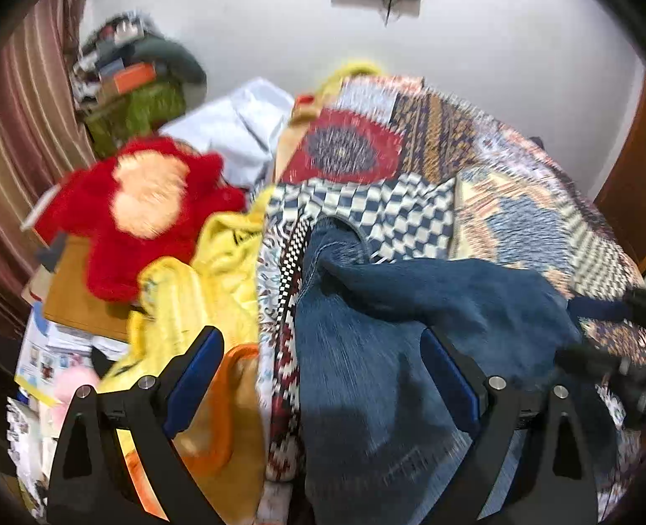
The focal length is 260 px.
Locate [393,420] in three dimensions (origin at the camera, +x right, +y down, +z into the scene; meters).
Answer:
(0.041, 0.092, 0.125)

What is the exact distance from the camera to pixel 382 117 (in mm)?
418

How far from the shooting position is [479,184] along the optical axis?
299mm

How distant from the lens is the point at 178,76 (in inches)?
36.87

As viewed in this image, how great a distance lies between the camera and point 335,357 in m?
0.151

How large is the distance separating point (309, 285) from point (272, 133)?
52.2 cm

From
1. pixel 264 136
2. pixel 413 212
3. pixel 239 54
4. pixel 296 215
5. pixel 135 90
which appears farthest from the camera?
pixel 239 54

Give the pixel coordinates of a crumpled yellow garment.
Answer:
[221,273]

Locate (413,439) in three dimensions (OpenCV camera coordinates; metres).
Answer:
(0.052, 0.102, 0.115)

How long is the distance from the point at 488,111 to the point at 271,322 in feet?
5.327

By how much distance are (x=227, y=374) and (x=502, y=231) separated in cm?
33.0

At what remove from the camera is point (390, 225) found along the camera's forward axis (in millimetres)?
271

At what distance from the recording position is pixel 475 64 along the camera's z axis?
0.861m

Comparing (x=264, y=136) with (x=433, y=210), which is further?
(x=264, y=136)

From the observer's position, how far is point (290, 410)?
0.506 feet

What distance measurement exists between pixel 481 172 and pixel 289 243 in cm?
30.6

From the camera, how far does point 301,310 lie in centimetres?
17.6

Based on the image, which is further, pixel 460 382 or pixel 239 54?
pixel 239 54
